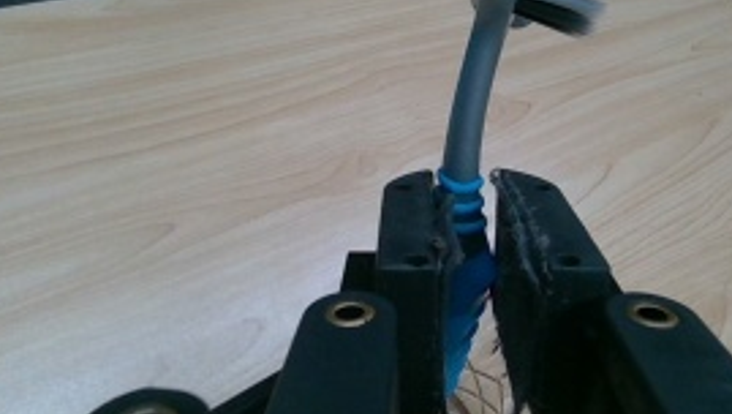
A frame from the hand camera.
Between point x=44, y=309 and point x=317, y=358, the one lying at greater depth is point x=44, y=309.
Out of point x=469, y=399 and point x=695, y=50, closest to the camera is point x=469, y=399.
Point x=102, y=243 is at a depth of 0.280 meters.
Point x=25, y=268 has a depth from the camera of 0.268 meters.
